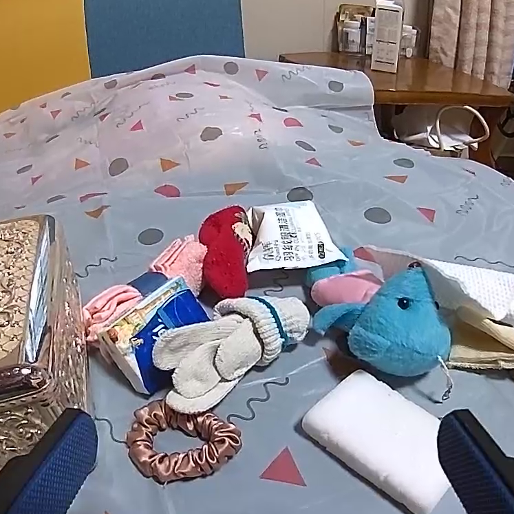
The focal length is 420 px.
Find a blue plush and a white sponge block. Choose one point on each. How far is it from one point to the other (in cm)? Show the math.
Blue plush: pixel (399, 332), depth ≈ 26.3 cm
White sponge block: pixel (365, 422), depth ≈ 24.8 cm
Difference across the image ≈ 6.0 cm
Depth difference = 26.3 - 24.8 = 1.5 cm
Straight-line distance = √(difference across the image² + depth difference²) = √(6.0² + 1.5²) = 6.2 cm
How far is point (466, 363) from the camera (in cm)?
29.2
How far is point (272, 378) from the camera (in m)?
0.30
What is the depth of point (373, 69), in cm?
99.4
